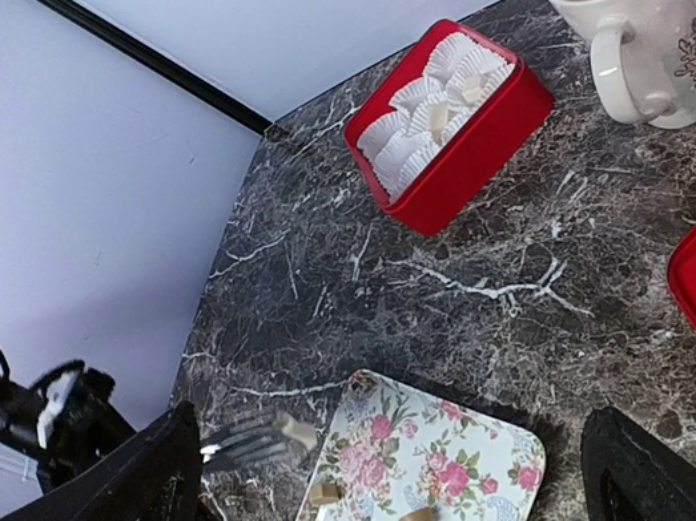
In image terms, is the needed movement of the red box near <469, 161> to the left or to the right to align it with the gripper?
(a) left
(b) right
(a) left

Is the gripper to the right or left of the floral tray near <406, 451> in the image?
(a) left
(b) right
(a) left

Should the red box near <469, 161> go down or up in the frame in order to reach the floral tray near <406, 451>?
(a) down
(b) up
(a) down

